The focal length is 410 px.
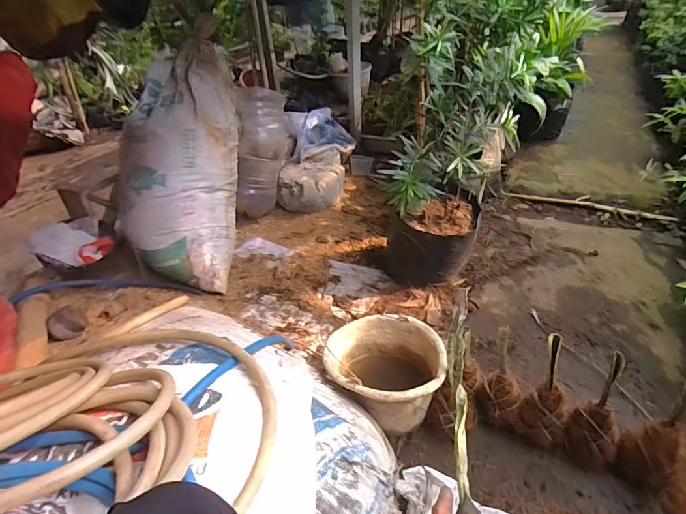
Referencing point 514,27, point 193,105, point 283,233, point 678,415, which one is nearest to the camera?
point 678,415

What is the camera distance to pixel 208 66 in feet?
3.98

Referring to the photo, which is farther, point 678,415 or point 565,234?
point 565,234

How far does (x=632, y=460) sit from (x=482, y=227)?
0.85 m

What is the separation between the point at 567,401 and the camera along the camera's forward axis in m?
0.76

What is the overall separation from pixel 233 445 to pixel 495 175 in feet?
4.41

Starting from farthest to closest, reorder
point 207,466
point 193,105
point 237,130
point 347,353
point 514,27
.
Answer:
point 237,130 > point 193,105 > point 514,27 > point 347,353 > point 207,466

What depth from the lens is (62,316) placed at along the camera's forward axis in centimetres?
114.2

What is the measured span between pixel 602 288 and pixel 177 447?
1111mm

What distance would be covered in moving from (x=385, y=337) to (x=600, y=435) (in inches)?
17.18

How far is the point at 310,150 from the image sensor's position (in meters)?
1.74

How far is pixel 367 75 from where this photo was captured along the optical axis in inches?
102.18

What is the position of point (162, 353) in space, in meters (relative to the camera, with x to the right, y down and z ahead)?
(-0.339, 0.182, 0.769)

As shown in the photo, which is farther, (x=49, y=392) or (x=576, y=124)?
(x=576, y=124)

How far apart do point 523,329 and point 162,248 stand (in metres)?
1.06

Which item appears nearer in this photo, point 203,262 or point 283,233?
point 203,262

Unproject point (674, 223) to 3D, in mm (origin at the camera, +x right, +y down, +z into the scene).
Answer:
(1079, -109, 1333)

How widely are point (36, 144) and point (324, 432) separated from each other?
2256 millimetres

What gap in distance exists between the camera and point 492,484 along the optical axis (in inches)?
30.14

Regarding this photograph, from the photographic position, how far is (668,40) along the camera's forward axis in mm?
2098

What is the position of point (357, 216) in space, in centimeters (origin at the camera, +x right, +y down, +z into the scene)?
(5.7, -15.7, 157.7)

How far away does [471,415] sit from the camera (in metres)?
0.84

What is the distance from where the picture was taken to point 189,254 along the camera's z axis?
1.27 meters
